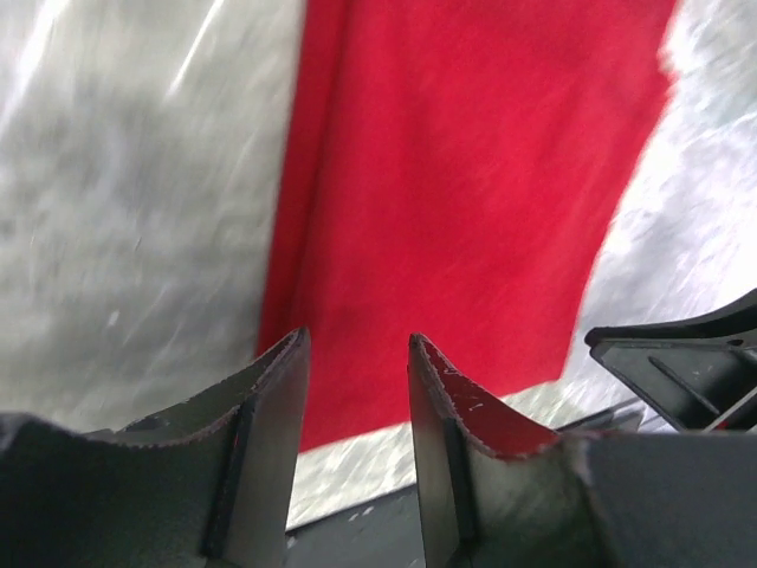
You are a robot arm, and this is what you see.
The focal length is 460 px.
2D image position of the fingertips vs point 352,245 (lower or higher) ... lower
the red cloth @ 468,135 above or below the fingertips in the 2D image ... above
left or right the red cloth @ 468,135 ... right
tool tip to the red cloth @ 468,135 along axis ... 10 cm
